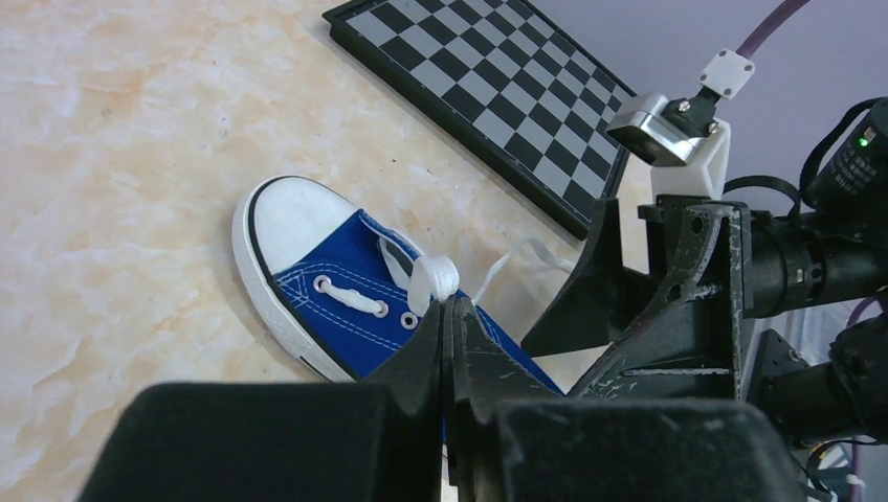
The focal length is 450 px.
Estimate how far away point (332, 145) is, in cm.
34.8
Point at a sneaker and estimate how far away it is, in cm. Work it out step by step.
Location: (340, 277)
Edges: (289, 354), (369, 217)
Size in the image = sqrt((369 - 289)**2 + (354 - 217)**2) = 159 px
Actual size ~ 8.9 cm
Depth = focal length * actual size / size in the image = 450 * 8.9 / 159 = 25.2 cm
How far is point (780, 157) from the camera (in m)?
0.591
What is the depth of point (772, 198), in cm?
60.5
